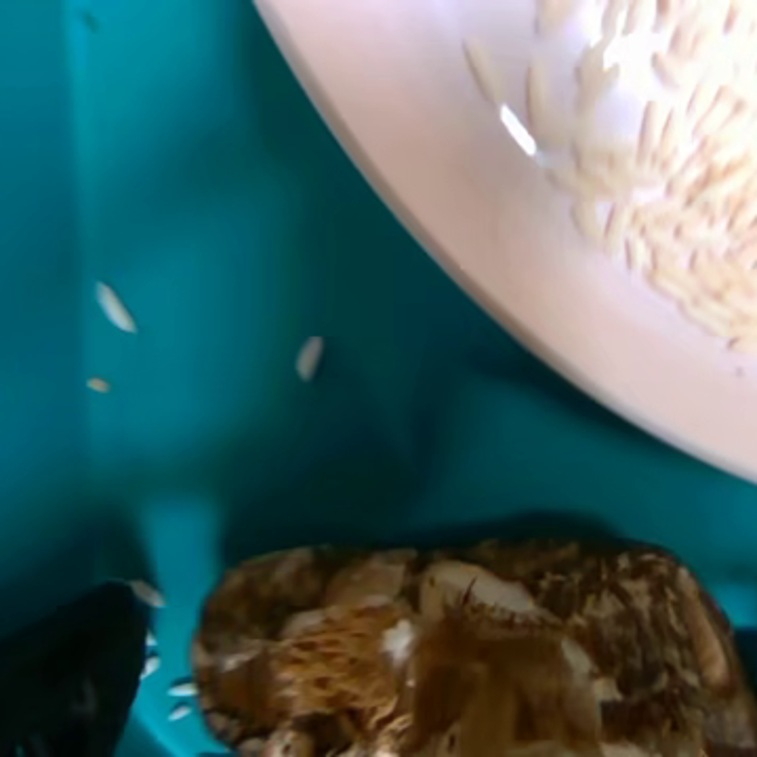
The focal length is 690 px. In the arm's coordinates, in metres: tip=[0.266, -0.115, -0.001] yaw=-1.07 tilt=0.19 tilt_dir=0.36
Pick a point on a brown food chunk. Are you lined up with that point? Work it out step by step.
Brown food chunk: pixel (459, 646)
Spot straight below the gripper: (455, 622)
Gap right in the image ≈ 0.000 m
Gap up in the image ≈ 0.006 m (measured in the arm's xy plane; from this camera angle, the point appears below the landing spot)
Image right, in the arm's axes = (cos(yaw), sin(yaw)) = (cos(-1.07), sin(-1.07)) = (0.480, -0.877)
Image up, in the arm's axes = (-sin(yaw), cos(yaw)) = (0.877, 0.480)
Move = gap right * image right + gap up * image up = 0.000 * (0.480, -0.877) + 0.006 * (0.877, 0.480) = (0.005, 0.003) m
New position = tip + move = (0.266, -0.115) + (0.005, 0.003) = (0.271, -0.112) m
Length of the move = sqrt(0.005^2 + 0.003^2) = 0.006 m
Lined up (within 0.02 m)? 0.006 < 0.02, so yes
